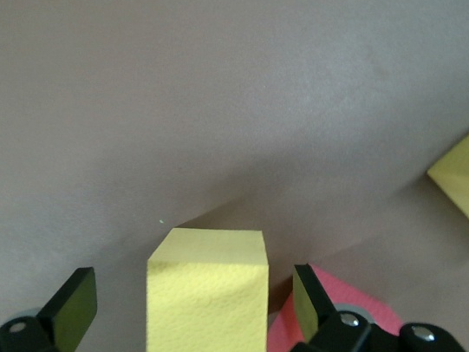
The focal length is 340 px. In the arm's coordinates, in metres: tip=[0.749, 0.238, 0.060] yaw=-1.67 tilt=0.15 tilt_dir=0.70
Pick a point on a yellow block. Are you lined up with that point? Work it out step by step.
Yellow block: pixel (208, 290)
Where the gripper would land: (196, 269)
Gap right in the picture ≈ 0.006 m
Gap up in the picture ≈ -0.011 m
Picture right, in the arm's axes = (cos(yaw), sin(yaw)) = (cos(-1.67), sin(-1.67)) = (-0.099, -0.995)
Picture up, in the arm's axes = (-sin(yaw), cos(yaw)) = (0.995, -0.099)
Move = gap right × picture right + gap up × picture up = 0.006 × (-0.099, -0.995) + (-0.011) × (0.995, -0.099) = (-0.012, -0.005) m
New position = tip + move = (0.749, 0.238) + (-0.012, -0.005) = (0.737, 0.233) m
Length of the move = √((-0.012)² + (-0.005)²) = 0.013 m
Lined up (within 0.02 m)? 0.013 < 0.02, so yes
